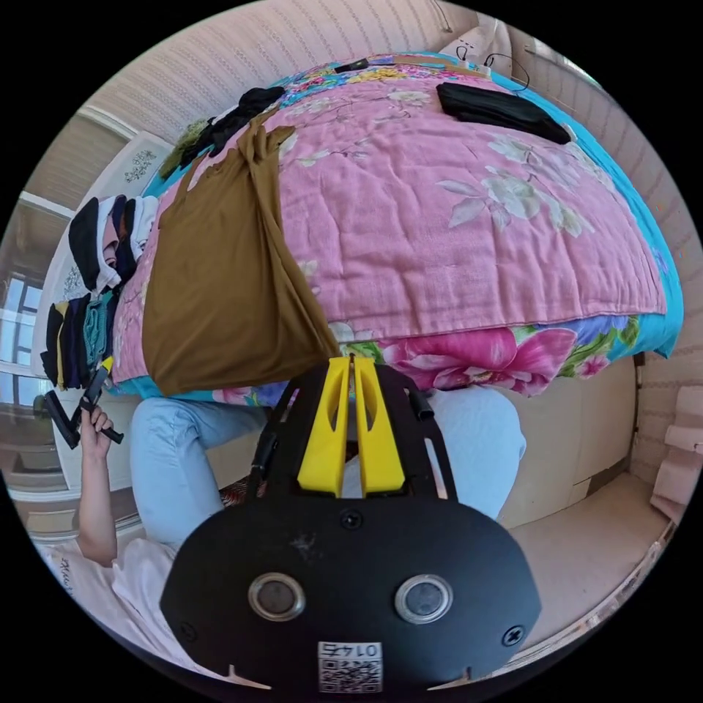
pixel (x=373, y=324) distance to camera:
20.2 cm.
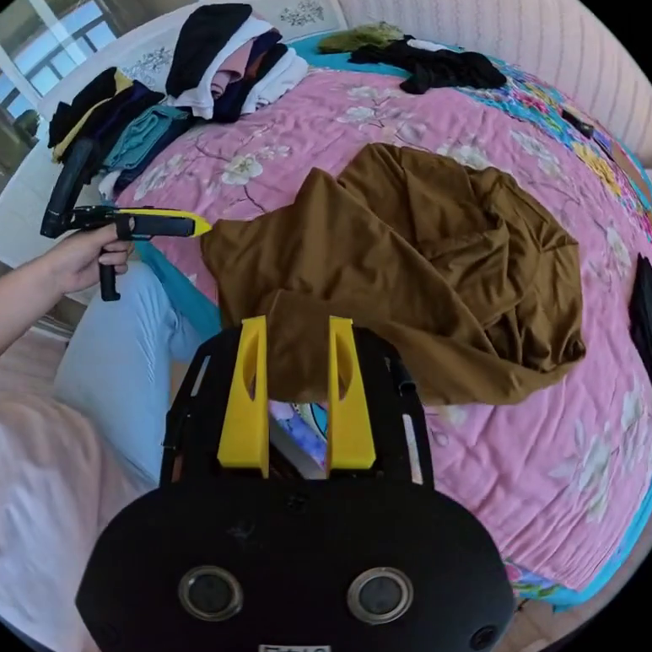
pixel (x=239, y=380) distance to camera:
7.9 cm.
